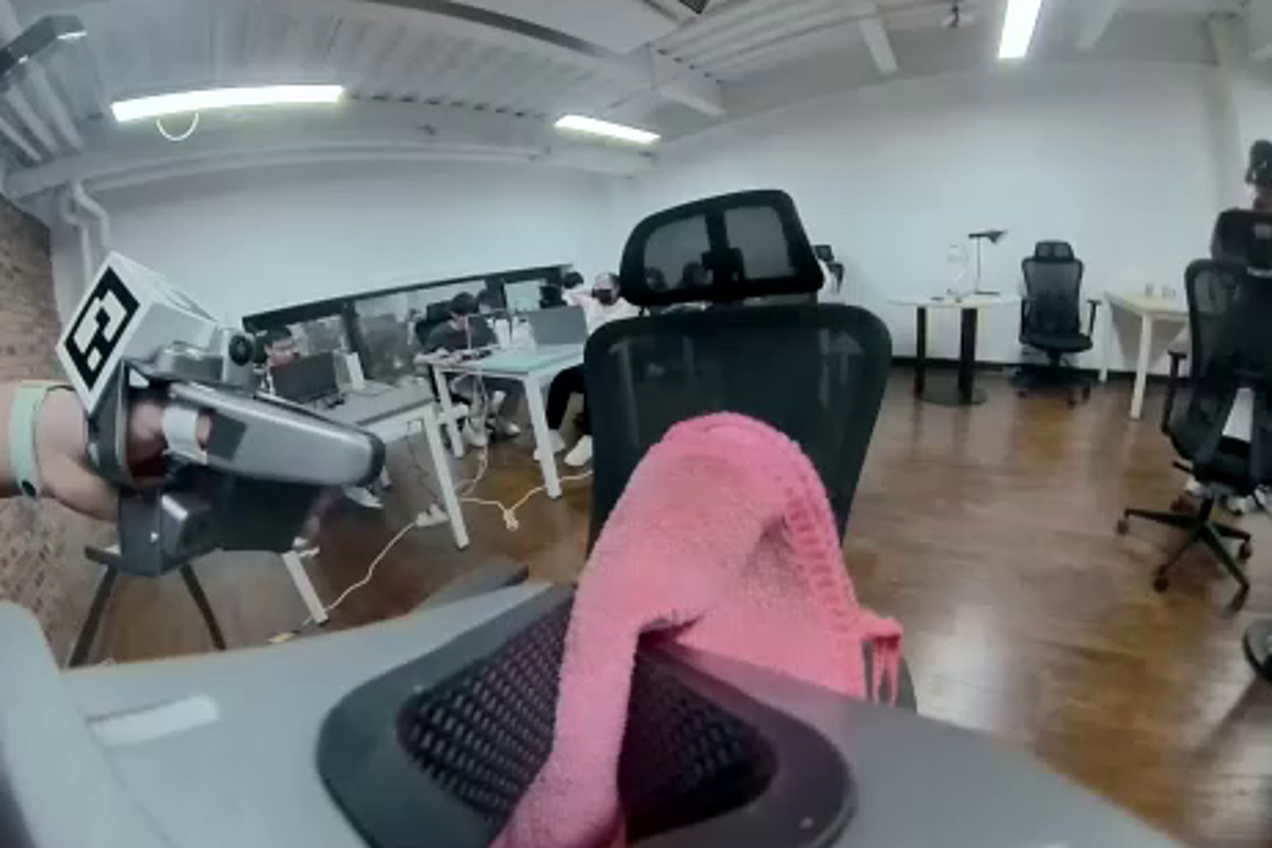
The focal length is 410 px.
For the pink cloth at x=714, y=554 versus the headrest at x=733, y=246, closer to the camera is the pink cloth.
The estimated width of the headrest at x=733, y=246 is 16.3 centimeters.
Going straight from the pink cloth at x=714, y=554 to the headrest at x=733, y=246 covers 60.5 centimeters.
